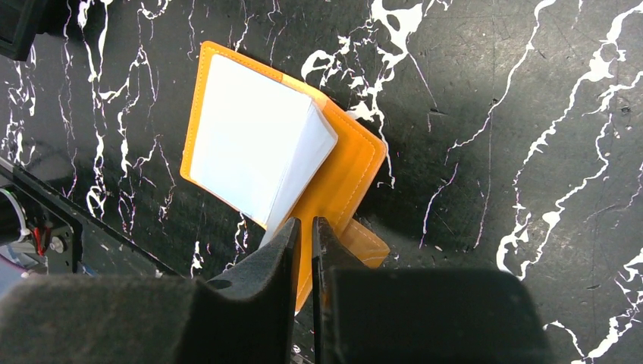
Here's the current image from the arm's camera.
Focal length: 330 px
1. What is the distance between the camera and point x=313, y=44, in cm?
I'd say 19 centimeters.
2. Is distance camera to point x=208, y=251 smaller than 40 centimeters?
yes
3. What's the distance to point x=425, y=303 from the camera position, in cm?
The camera is 3 centimeters from point x=425, y=303.
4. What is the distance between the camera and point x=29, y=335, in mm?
That's 30 millimeters.
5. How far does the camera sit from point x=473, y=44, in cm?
I'd say 16 centimeters.
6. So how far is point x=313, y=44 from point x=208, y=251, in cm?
Approximately 18 centimeters.
